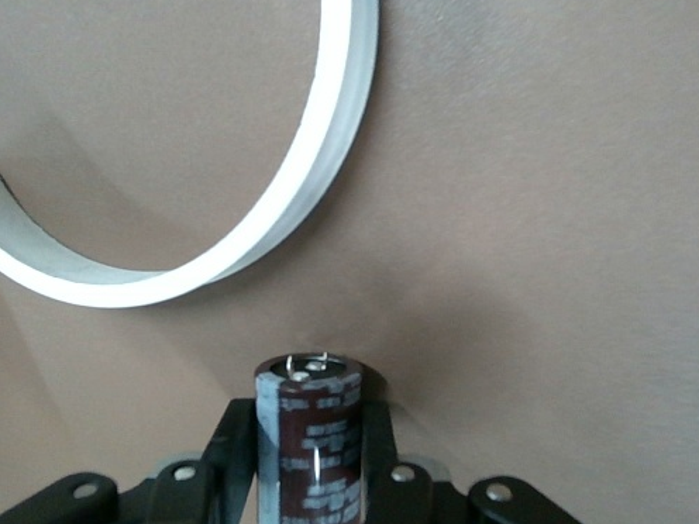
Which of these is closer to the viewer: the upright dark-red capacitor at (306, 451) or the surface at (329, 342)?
the upright dark-red capacitor at (306, 451)
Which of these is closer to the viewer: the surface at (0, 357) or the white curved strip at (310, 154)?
the white curved strip at (310, 154)
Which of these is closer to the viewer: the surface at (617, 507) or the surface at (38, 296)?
the surface at (617, 507)
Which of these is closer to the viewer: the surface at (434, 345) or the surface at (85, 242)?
the surface at (434, 345)
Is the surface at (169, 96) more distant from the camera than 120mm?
yes
